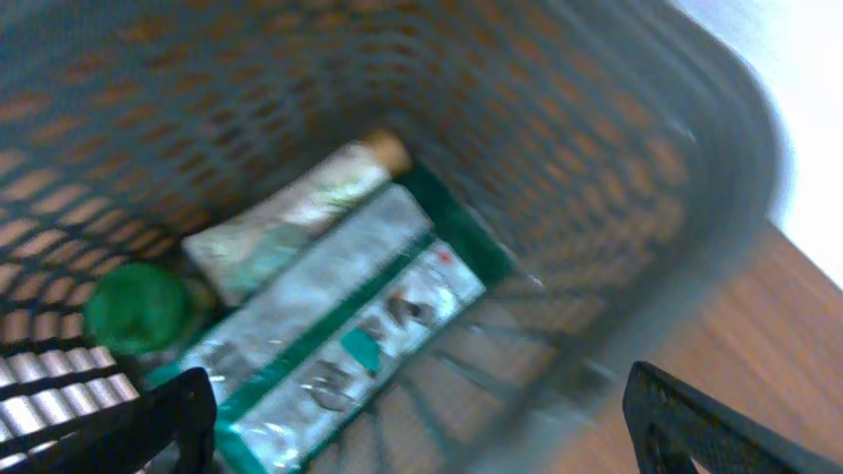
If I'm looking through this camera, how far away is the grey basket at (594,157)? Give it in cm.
Roughly 28.3 cm from the viewpoint.
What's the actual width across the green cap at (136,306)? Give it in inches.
It's about 2.7 in across.
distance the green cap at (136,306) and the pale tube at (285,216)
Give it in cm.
roughly 13.4 cm
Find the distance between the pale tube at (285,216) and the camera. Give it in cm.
38.6 cm, roughly.
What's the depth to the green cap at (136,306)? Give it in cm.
I'd say 31.1 cm.
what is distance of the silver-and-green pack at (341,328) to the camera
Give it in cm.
I'd say 38.3 cm.
